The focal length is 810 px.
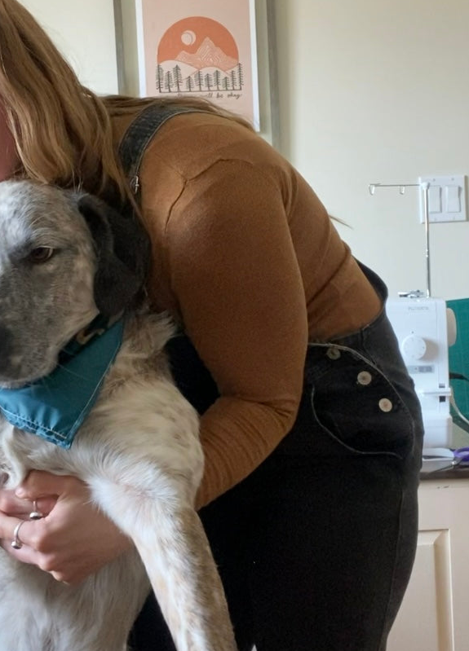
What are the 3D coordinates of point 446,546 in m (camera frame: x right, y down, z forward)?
(0.45, 0.47, 1.72)

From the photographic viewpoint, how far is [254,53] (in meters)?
2.32

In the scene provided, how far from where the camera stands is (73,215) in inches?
40.1

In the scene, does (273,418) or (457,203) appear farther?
(457,203)

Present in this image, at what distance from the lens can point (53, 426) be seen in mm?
930

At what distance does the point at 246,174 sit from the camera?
943mm

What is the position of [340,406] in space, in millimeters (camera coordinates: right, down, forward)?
(141, 109, 1077)

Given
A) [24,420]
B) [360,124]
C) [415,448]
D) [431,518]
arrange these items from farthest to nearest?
1. [360,124]
2. [431,518]
3. [415,448]
4. [24,420]

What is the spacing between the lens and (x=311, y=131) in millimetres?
2367

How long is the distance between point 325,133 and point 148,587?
1.60 meters

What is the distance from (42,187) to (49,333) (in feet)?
0.64

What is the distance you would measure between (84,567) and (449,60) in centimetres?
194

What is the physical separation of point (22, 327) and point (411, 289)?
1.65 m

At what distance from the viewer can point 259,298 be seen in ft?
3.07

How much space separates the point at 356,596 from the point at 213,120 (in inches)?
24.6

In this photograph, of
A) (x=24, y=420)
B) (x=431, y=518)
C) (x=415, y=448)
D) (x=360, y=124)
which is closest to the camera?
(x=24, y=420)

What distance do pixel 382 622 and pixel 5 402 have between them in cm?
56

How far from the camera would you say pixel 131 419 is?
3.14ft

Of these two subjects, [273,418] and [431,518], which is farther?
[431,518]

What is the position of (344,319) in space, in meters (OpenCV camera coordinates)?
(0.15, -0.01, 1.10)

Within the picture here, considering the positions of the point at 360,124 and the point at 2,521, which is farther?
the point at 360,124

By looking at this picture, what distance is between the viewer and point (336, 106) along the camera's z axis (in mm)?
2366

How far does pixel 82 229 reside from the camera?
102 cm
